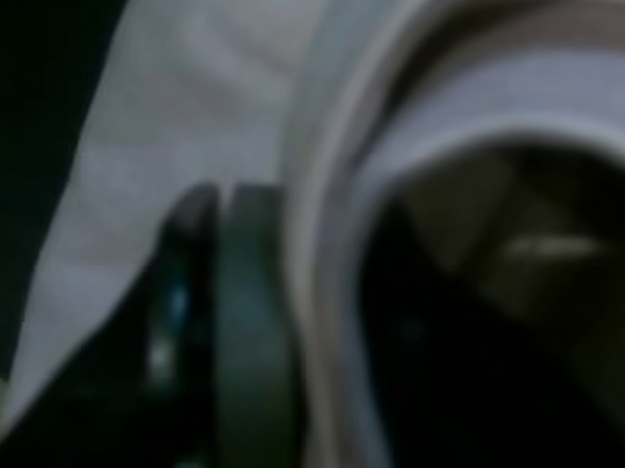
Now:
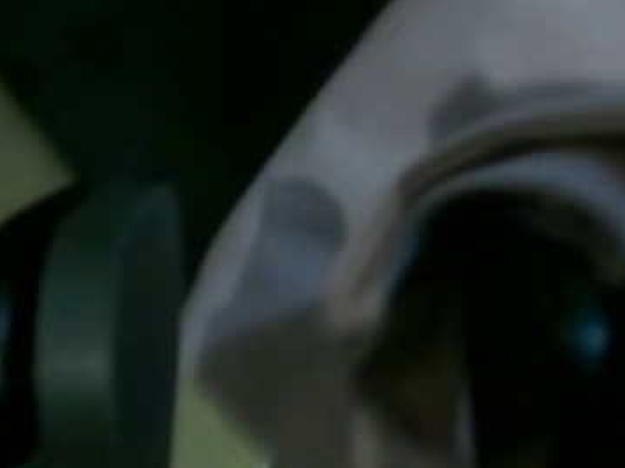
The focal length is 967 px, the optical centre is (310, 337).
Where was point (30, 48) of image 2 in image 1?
out of view
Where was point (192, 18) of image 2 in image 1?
out of view
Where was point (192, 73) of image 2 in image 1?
[2, 171]
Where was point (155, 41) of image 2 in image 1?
out of view
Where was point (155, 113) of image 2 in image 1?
out of view
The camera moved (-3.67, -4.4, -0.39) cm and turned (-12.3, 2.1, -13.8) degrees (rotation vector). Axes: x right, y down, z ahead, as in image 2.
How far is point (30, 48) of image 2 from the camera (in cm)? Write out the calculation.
Same point in image 1: out of view, so can't triangulate
Depth ≈ 23.7 cm
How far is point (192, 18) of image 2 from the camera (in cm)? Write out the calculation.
Same point in image 1: out of view, so can't triangulate
Depth ≈ 20.8 cm
